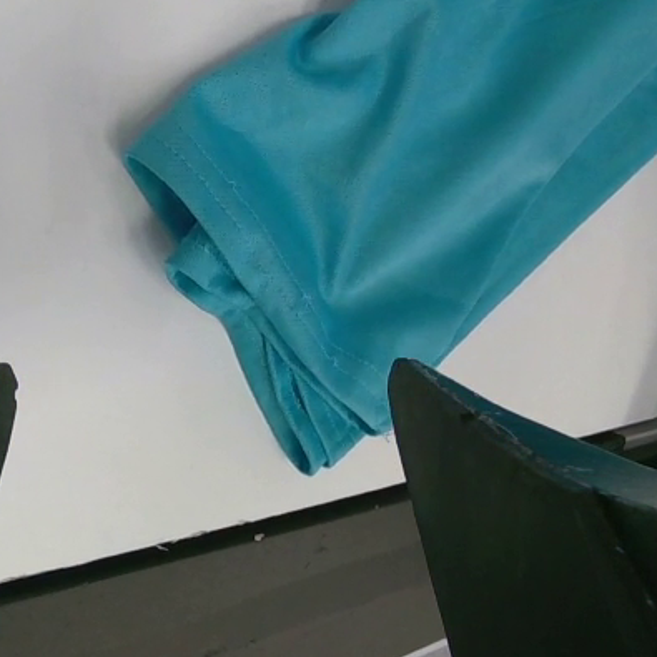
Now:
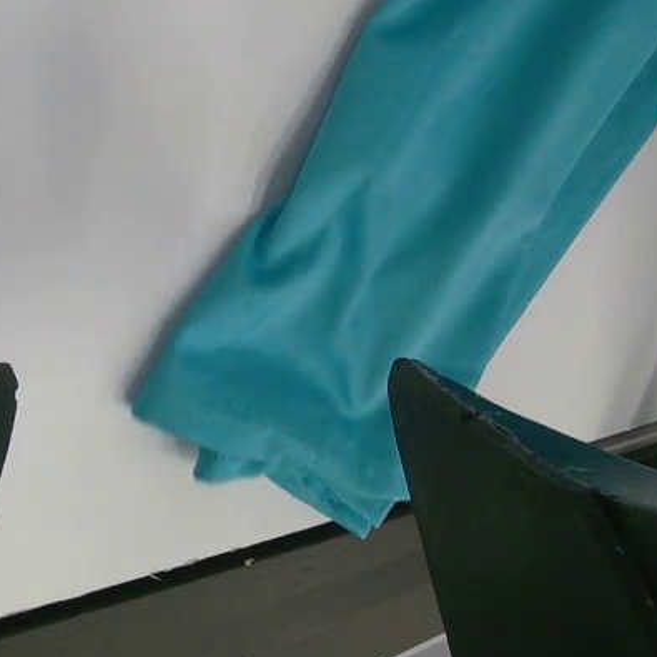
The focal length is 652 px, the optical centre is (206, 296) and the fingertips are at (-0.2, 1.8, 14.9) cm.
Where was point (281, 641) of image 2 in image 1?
[294, 627]
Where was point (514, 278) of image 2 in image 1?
[515, 226]
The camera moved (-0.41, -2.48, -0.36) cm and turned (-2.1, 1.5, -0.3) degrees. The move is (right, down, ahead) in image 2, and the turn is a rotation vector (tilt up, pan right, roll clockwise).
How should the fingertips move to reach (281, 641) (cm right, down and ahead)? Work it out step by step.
In image 1: (294, 627)
Lens distortion: small
Corrected for the turn = (294, 627) rotated by (2.1, -1.5, 0.3) degrees = (274, 597)
Shift in y = 597 - 641 = -44 px
Pixels from centre = 597 - 296 = 301 px
Depth = (focal length × move down - pixels from centre × move ahead) / shift = (652 × (-2.48) - 301 × (-0.36)) / (-44) = (-1616.96 - (-108.36)) / (-44) = -1508.6 / (-44) = 34.3 cm
Right of the camera ≈ 4.0 cm
Down from the camera ≈ 18.3 cm
From the fingertips = (right, down, depth) - fingertips = (4.0, 18.3, 34.3) - (-0.2, 1.8, 14.9) = (4.2, 16.5, 19.4) cm
If I closed now, would that point be between the fingertips? no
